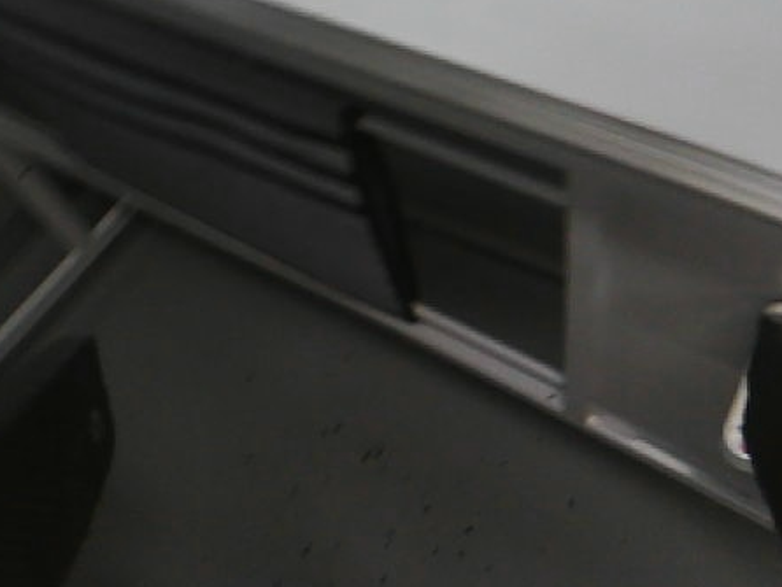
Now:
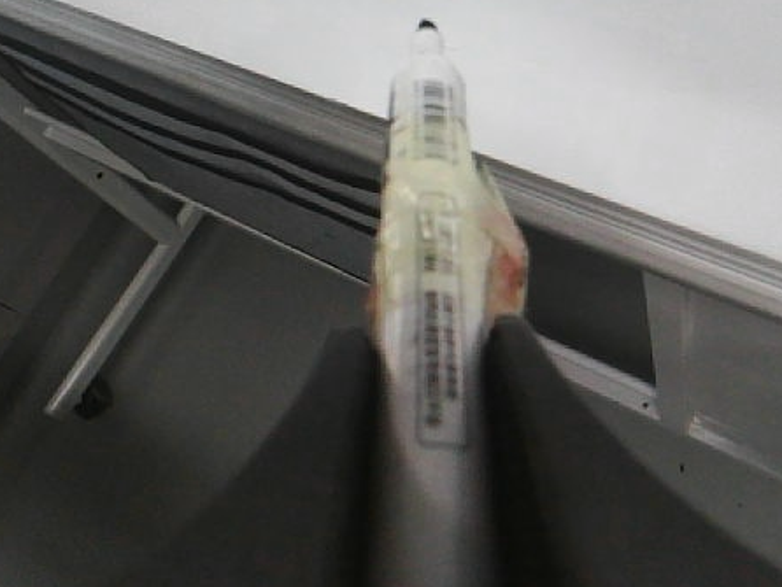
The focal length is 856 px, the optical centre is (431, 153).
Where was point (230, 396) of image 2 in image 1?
[127, 416]
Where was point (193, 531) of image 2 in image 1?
on the gripper
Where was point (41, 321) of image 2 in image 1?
out of view
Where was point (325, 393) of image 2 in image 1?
on the gripper
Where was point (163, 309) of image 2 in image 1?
[65, 325]
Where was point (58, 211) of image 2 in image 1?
out of view
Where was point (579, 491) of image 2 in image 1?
on the gripper
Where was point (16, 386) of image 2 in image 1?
out of view
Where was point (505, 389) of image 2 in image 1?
on the gripper
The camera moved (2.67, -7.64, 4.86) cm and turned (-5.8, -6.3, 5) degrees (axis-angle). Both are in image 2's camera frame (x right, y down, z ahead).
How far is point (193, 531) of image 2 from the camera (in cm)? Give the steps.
Same point in image 1: it moves with the camera, so can't triangulate
Depth by eye ≈ 7.0 cm
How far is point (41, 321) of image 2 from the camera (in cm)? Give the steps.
Same point in image 1: out of view, so can't triangulate
Depth by eye ≈ 126.4 cm
